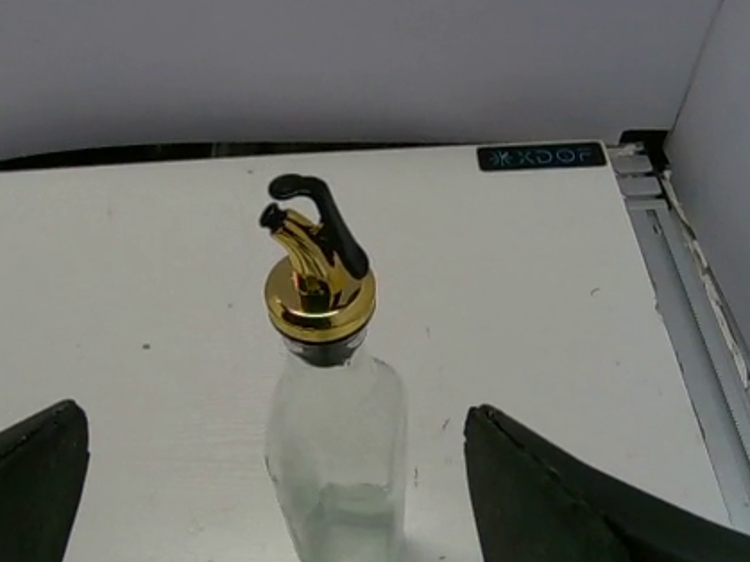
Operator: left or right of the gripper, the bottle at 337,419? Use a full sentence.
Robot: To grasp the bottle at 337,419, the jaws have to slide right.
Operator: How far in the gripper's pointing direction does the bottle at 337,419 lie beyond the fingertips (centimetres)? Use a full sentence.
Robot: The axial distance from the jaws to the bottle at 337,419 is 6 cm.
